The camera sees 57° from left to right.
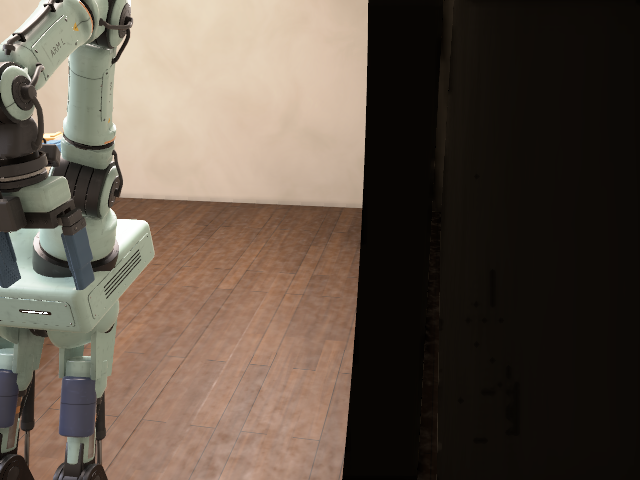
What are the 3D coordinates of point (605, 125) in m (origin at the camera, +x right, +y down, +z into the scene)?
(0.100, -0.040, 0.206)

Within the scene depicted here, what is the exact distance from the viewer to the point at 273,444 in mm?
1925

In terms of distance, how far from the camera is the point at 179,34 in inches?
148.75

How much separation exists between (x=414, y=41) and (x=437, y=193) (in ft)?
12.766

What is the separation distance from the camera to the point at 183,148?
13.380ft

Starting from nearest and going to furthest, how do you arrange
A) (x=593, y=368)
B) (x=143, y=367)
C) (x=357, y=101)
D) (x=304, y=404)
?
(x=593, y=368) → (x=304, y=404) → (x=143, y=367) → (x=357, y=101)

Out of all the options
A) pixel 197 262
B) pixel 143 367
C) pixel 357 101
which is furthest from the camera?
pixel 357 101

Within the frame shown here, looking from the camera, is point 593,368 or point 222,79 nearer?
point 593,368

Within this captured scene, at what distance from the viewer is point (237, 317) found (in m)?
2.686

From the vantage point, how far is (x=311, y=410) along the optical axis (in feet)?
6.816

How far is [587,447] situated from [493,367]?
29.7cm

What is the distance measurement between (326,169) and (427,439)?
7.617 ft

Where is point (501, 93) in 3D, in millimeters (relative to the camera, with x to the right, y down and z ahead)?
(170, -137, 553)

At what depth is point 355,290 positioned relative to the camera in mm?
2902

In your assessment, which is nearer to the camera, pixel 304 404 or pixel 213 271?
pixel 304 404

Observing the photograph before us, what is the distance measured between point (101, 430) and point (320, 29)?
289.2 centimetres

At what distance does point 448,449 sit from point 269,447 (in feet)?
2.886

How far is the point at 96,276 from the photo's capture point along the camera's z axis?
1.113 meters

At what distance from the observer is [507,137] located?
0.487 metres

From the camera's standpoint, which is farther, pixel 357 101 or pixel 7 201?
pixel 357 101

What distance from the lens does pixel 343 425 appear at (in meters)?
2.002

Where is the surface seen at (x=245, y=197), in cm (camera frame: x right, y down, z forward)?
(-52.2, -29.8, 413.2)

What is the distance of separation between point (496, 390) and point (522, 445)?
0.134 m
